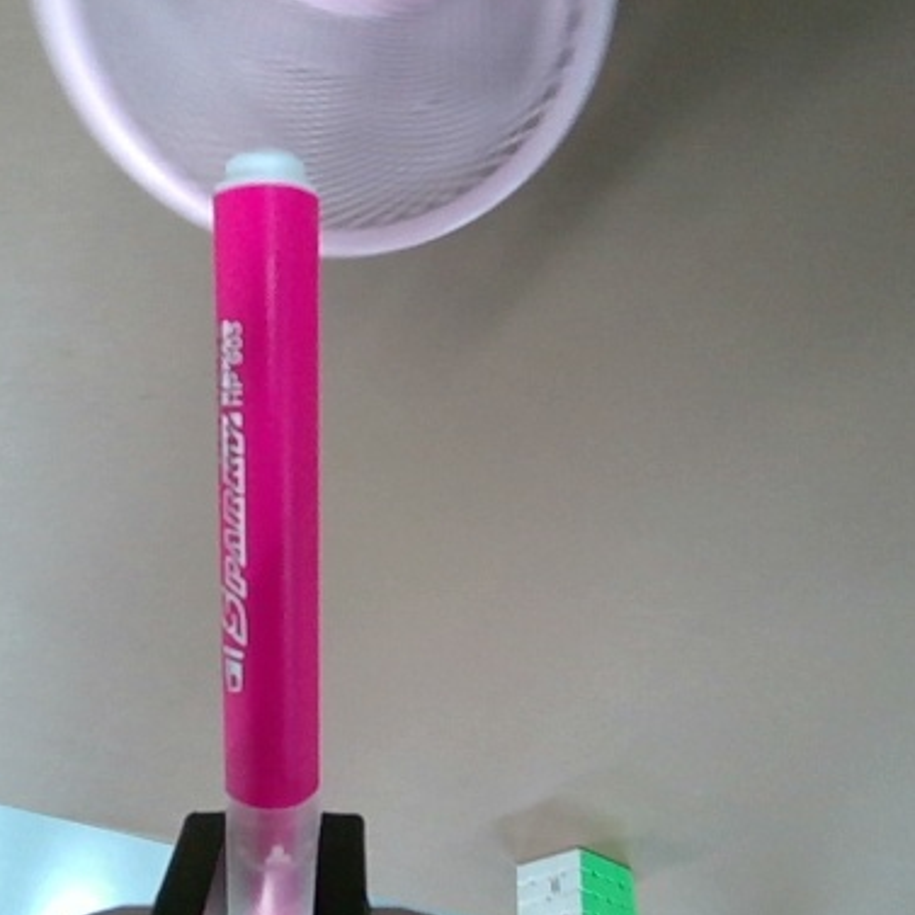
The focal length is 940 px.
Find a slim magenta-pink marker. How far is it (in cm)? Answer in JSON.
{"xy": [268, 493], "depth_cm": 13.0}
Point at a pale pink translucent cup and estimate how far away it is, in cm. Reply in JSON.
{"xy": [324, 66], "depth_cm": 21.0}
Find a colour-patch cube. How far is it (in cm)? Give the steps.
Position in the image: (576, 904)
Endpoints: (519, 911), (637, 904)
Apparent span = sqrt((637 - 519)**2 + (911 - 904)**2) = 118 px
True span ~ 8.6 cm
Depth = focal length * true span / apparent span = 940 * 8.6 / 118 = 68.5 cm
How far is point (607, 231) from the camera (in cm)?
27.8
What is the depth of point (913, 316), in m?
0.29
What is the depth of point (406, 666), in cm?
48.1
